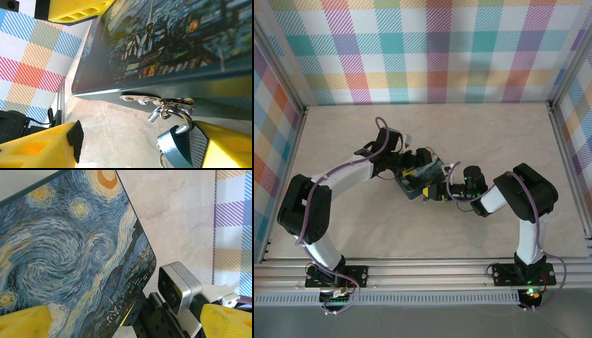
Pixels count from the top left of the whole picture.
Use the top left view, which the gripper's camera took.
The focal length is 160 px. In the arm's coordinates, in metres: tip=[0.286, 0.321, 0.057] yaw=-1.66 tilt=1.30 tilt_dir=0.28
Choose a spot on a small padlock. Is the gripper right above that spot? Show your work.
Small padlock: pixel (175, 149)
Spot straight below the gripper: (159, 136)
Offset right in the image ~ 0.011 m
Offset up in the image ~ -0.010 m
Image right, in the arm's axes = (cos(yaw), sin(yaw)) = (cos(-1.66), sin(-1.66)) = (-0.089, -0.996)
Image up, in the arm's axes = (-sin(yaw), cos(yaw)) = (0.996, -0.089)
Move = offset right * image right + offset up * image up = 0.011 * (-0.089, -0.996) + (-0.010) * (0.996, -0.089) = (-0.011, -0.010) m
New position = tip + move = (0.286, 0.321) + (-0.011, -0.010) = (0.275, 0.311) m
Distance to move = sqrt((-0.011)**2 + (-0.010)**2) = 0.015 m
Lined up (within 0.02 m)? 0.015 < 0.02, so yes
